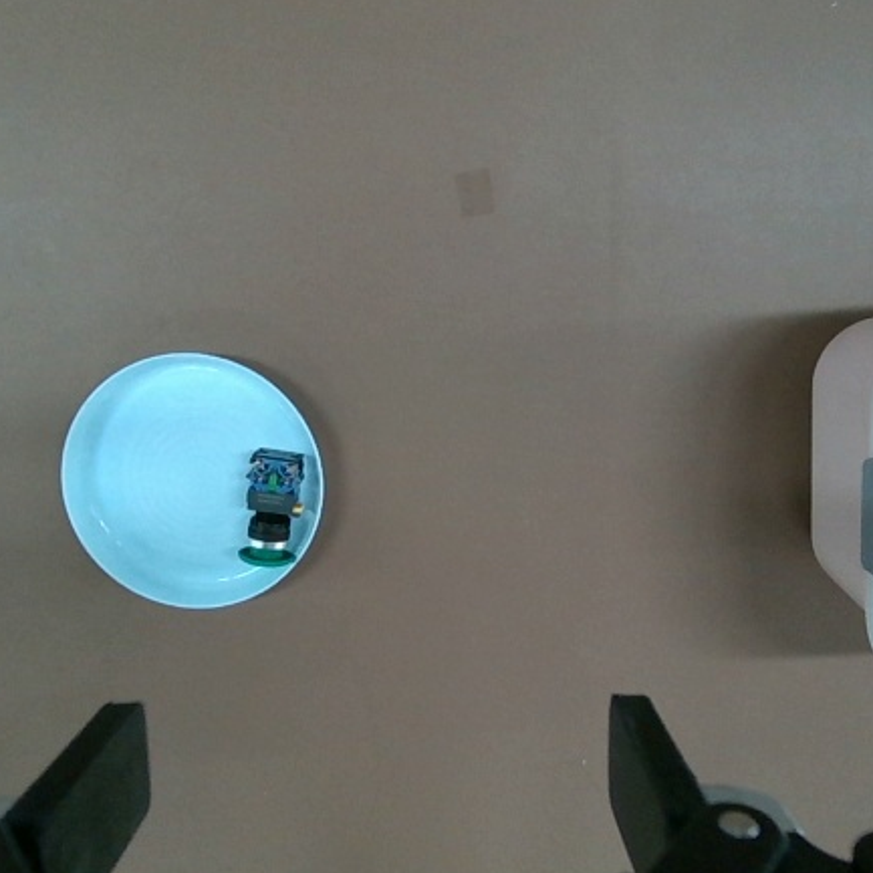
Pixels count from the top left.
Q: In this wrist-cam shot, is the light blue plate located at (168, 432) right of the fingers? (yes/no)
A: No.
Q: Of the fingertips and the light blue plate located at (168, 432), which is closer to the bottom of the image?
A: The fingertips.
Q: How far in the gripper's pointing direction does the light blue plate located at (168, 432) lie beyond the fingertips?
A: 39.4 centimetres.
